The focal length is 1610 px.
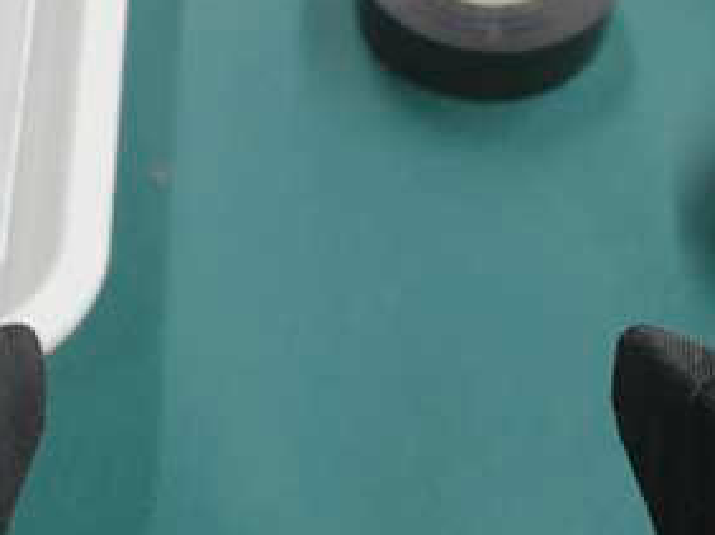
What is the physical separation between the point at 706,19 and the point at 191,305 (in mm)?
160

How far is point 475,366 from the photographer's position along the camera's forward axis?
36.3cm

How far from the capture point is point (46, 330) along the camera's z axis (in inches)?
12.23

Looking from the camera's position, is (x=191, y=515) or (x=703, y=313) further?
(x=703, y=313)

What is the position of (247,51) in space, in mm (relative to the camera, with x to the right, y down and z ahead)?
(-28, -54, 411)

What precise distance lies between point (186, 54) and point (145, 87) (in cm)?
1.5

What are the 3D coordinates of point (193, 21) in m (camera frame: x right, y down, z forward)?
(-0.041, -0.063, 0.416)

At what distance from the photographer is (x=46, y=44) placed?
0.395 m

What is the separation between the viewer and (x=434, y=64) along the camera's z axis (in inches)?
15.76

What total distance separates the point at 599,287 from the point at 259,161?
86mm

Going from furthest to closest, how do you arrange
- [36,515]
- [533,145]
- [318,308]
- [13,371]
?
1. [533,145]
2. [318,308]
3. [36,515]
4. [13,371]

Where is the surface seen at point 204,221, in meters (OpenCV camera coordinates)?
(-0.036, -0.011, 0.380)

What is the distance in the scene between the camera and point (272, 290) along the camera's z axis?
0.371 meters

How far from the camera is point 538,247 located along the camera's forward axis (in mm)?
383

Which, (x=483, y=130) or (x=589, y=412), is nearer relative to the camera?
(x=589, y=412)

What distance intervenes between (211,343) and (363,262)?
1.64 inches

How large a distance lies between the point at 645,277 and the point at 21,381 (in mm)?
244

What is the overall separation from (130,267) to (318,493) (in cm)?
7.1

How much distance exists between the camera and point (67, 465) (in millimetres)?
341

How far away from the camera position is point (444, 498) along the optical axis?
0.343m

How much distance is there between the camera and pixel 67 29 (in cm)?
37.3

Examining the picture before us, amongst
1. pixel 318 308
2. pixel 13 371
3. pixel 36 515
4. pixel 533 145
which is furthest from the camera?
pixel 533 145

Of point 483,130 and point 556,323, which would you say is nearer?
point 556,323
